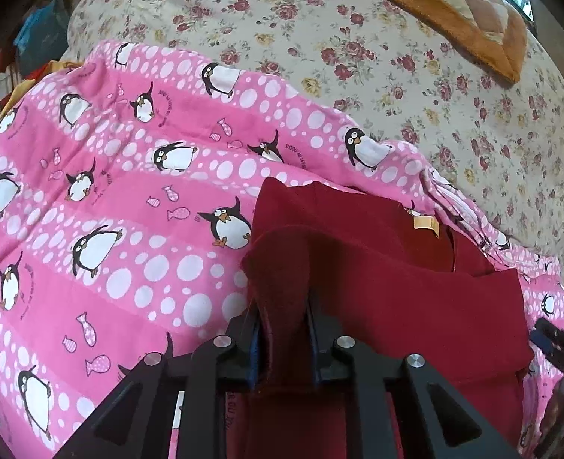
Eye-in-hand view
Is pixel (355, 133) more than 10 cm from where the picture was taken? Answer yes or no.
yes
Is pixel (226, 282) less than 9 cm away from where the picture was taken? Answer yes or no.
no
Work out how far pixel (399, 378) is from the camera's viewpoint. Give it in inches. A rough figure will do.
~2 in
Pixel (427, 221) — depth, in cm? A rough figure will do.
~25 cm
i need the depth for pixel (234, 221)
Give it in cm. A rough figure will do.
~20 cm
